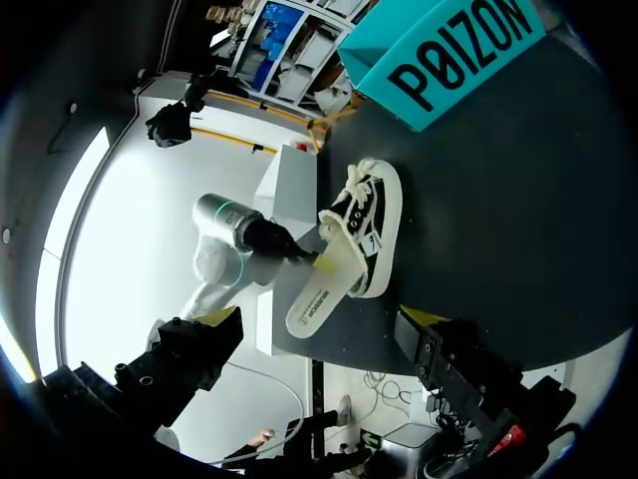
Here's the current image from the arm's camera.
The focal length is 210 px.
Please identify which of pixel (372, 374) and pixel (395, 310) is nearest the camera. pixel (395, 310)
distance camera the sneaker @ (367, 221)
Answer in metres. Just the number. 0.33
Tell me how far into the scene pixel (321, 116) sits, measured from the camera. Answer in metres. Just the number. 2.36
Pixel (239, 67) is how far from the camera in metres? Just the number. 1.87
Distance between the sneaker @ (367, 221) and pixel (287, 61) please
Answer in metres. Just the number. 2.27
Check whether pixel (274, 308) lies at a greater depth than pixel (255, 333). no
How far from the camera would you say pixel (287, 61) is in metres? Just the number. 1.63
